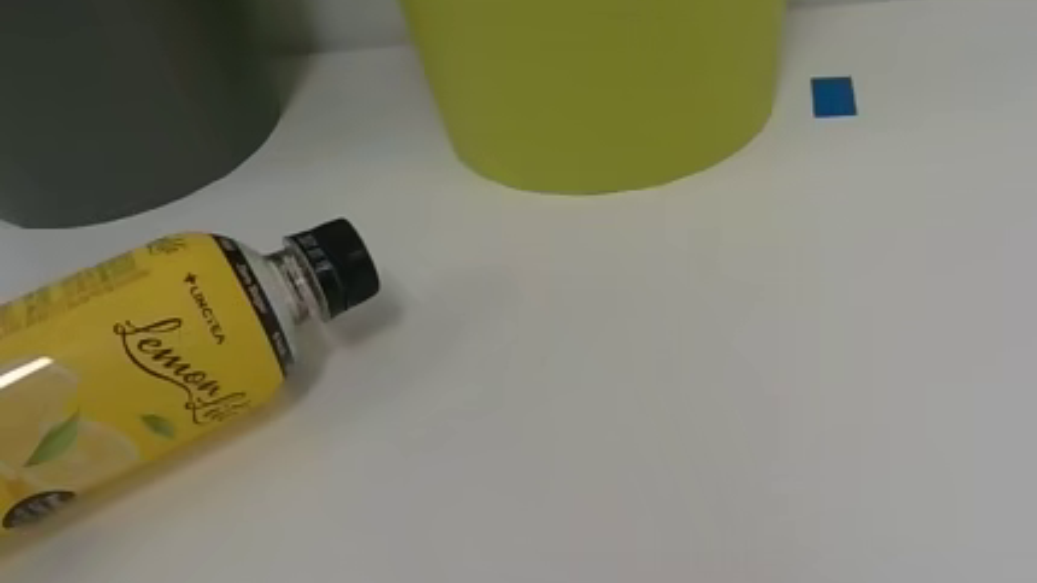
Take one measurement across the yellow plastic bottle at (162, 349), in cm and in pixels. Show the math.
Physical size ≈ 6.2 cm
Edges: (117, 259), (206, 436)
Size in the image = sqrt((206 - 117)^2 + (436 - 259)^2) = 198 px
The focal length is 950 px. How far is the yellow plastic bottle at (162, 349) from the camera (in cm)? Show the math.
Depth = focal length * physical size / size in the image = 950 * 6.2 / 198 = 29.7 cm
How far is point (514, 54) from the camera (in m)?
0.36
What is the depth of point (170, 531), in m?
0.30
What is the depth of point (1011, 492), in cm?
26.5
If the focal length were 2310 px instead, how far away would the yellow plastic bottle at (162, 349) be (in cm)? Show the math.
Depth = focal length * physical size / size in the image = 2310 * 6.2 / 198 = 72.3 cm
